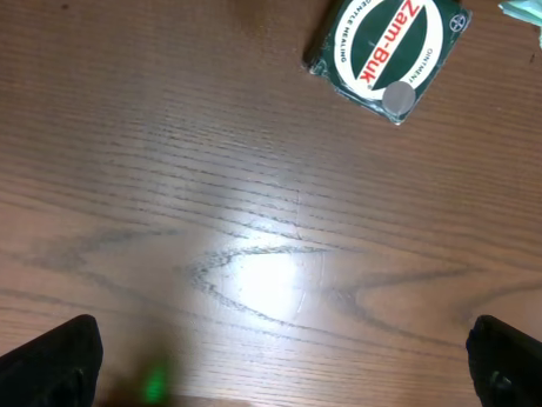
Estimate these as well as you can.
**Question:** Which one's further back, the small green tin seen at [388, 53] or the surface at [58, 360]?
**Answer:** Probably the small green tin seen at [388, 53].

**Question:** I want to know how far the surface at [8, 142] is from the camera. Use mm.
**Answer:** Its depth is about 230 mm.

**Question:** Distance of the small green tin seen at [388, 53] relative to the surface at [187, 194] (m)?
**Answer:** It comes to 0.144 m.

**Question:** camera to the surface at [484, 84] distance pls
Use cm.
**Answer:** Around 22.0 cm.

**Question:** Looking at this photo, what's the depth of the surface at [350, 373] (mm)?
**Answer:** It's 319 mm away.

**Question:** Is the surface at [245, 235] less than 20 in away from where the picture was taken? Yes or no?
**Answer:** Yes.

